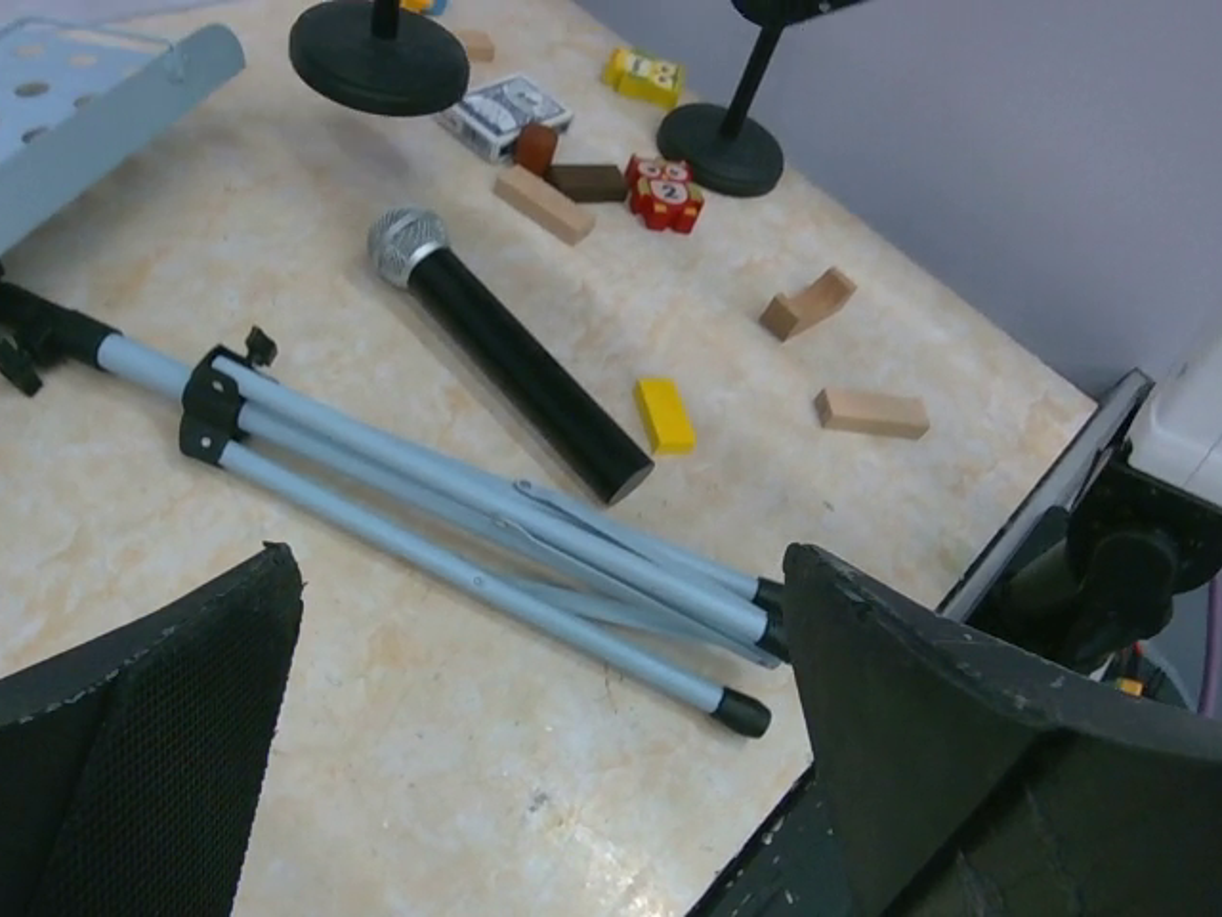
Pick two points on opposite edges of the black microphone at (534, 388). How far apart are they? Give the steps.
Actual size ≈ 22.3 cm
Edge pixels: (384, 217), (627, 494)
Size in pixels = √((627 − 384)² + (494 − 217)²) = 368 px
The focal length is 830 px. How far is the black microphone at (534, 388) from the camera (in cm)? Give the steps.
Depth = focal length × actual size / size in pixels = 830 × 22.3 / 368 = 50.3 cm
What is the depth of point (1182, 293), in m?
0.623
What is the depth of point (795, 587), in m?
0.142
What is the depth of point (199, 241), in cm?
51.5
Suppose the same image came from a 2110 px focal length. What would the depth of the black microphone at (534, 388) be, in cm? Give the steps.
Depth = focal length × actual size / size in pixels = 2110 × 22.3 / 368 = 127.9 cm
